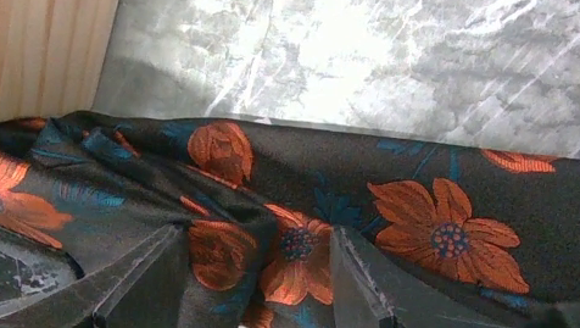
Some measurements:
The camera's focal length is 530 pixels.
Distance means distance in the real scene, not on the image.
dist the point at (x=407, y=88) to the point at (x=506, y=61): 2.5cm.
dist the point at (x=525, y=77) to the point at (x=239, y=33): 8.3cm.
dist the point at (x=545, y=265) to the point at (x=291, y=56): 8.7cm.
closest between the point at (x=525, y=77) and the point at (x=122, y=172): The point at (x=525, y=77).
measured depth of the point at (x=291, y=56): 15.6cm.
the point at (x=407, y=88) depth value: 14.2cm.
the point at (x=239, y=33) depth estimate: 16.3cm.
